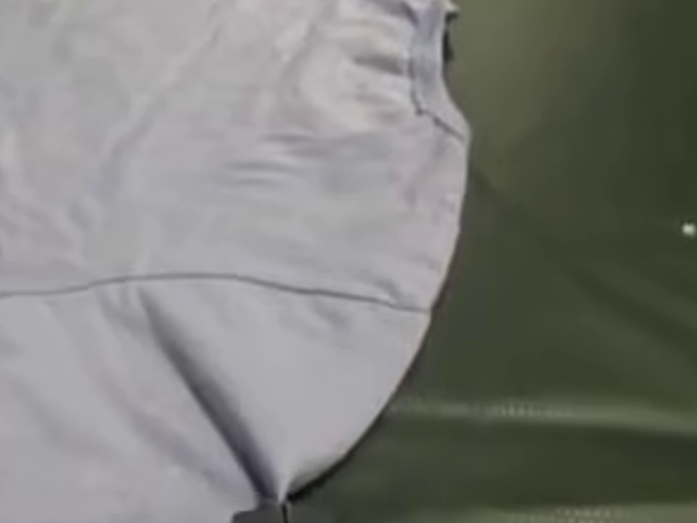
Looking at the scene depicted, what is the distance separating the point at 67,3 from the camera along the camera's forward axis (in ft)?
1.472

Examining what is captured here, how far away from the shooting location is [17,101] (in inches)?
14.76

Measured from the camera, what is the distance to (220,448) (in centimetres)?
23.5

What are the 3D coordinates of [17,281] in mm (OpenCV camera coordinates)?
(-125, 7, 284)

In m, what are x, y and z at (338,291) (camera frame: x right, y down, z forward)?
(-0.004, 0.011, 0.291)

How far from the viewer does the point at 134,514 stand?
22.3 centimetres

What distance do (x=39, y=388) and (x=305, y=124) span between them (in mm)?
175

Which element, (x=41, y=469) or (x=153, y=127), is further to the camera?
(x=153, y=127)

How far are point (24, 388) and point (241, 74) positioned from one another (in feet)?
0.671

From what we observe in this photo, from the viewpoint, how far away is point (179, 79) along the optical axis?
1.278 feet

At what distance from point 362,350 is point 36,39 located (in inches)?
10.88

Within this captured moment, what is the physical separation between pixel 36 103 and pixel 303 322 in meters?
0.194

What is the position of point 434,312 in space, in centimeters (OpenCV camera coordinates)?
(3.0, 1.9, 29.3)

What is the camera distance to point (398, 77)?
39.0 centimetres

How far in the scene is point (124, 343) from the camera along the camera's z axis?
0.855 ft

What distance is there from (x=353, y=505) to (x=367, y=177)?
152 millimetres

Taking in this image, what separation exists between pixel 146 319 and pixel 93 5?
254 mm

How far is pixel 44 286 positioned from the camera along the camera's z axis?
0.923 feet

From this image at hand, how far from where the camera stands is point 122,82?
388 millimetres
